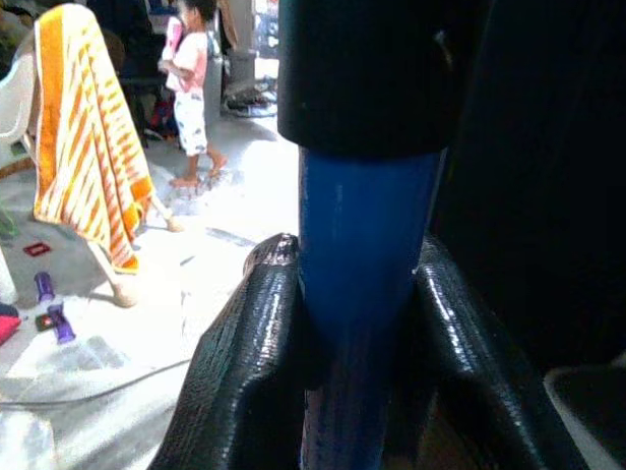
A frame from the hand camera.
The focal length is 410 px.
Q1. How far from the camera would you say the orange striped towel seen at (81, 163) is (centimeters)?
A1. Around 120.5 cm.

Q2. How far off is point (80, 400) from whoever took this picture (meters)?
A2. Depth: 0.987 m.

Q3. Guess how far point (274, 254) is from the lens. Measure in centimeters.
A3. Maybe 7.7 cm.

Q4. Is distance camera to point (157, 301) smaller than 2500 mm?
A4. Yes.

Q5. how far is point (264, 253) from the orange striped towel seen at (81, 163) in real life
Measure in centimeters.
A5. 133.0 cm or so.

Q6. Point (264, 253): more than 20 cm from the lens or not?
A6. No.

